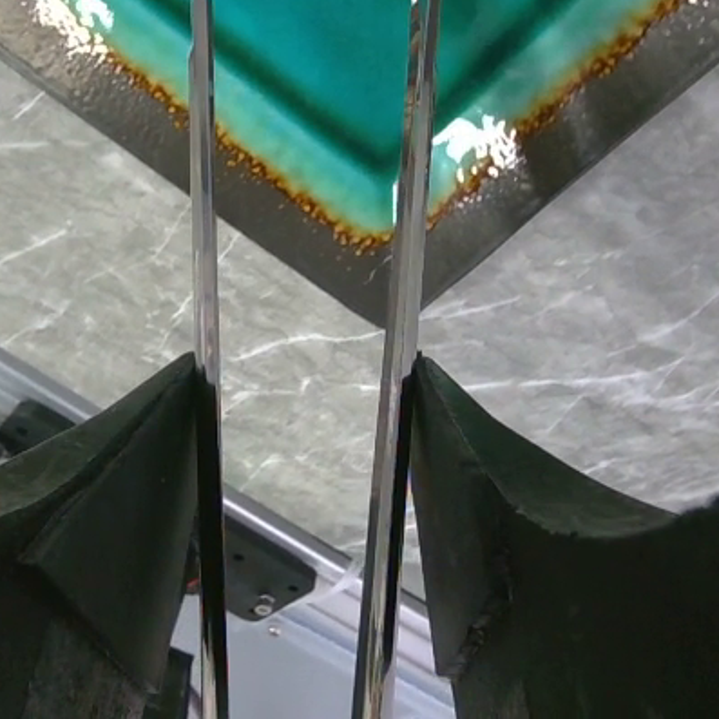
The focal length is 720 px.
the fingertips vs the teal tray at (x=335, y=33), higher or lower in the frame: Lower.
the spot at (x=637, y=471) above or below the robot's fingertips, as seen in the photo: Below.
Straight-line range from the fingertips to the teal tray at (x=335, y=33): 0.13 m.
